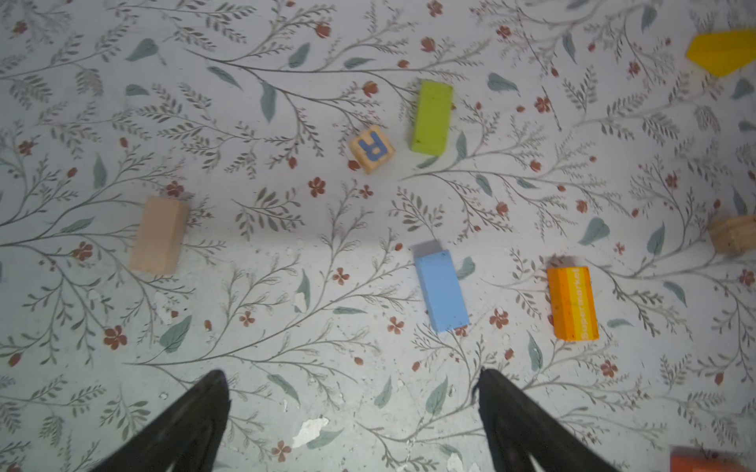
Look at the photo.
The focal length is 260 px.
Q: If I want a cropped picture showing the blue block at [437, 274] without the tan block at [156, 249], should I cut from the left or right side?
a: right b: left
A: b: left
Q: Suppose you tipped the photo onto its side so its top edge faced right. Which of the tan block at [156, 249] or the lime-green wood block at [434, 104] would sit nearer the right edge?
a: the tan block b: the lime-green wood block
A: b: the lime-green wood block
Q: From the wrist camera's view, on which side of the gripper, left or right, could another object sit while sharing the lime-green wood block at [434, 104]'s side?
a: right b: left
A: a: right
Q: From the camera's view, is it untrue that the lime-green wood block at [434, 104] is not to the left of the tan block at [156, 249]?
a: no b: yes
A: a: no
